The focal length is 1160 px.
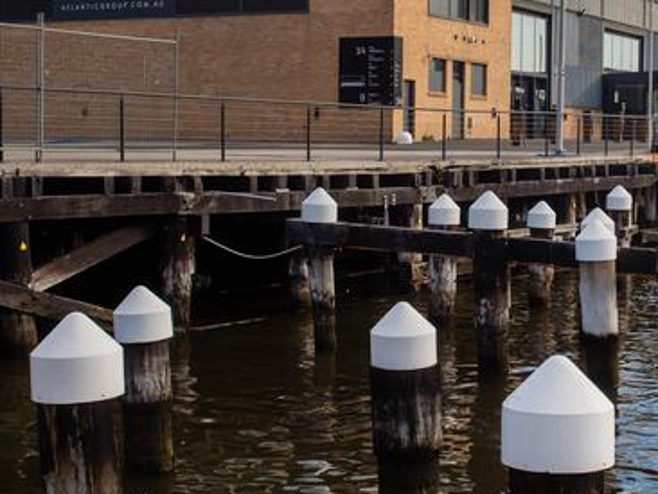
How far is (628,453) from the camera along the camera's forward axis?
10.1 m

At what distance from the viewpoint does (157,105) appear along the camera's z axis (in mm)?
35938

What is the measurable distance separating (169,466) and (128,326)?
1.30m

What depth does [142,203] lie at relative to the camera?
47.1ft

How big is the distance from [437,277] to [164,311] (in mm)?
7097

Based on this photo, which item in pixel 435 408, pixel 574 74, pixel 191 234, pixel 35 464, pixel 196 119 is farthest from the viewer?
pixel 574 74

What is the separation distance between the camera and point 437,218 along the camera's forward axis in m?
14.3

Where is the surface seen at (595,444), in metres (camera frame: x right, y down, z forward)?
(1.13, 0.83, 4.89)

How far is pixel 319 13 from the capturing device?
34.2 m

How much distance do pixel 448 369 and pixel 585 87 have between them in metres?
37.9

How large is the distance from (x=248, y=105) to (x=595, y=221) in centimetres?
2516

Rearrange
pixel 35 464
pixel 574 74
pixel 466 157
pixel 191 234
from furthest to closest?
pixel 574 74
pixel 466 157
pixel 191 234
pixel 35 464

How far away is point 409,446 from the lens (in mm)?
7656

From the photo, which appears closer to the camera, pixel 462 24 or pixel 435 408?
pixel 435 408

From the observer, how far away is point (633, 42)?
54.8 m

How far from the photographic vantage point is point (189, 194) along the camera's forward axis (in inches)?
584

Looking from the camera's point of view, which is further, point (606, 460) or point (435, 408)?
point (435, 408)

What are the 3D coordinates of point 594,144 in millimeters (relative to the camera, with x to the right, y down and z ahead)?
(8932, -3447, 38641)

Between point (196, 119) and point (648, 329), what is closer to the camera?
point (648, 329)

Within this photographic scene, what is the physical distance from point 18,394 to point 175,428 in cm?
208

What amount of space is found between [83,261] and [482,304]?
4.74m

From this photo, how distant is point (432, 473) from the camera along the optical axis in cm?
779

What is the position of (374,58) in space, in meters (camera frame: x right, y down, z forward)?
(1.31, -5.44, 33.30)
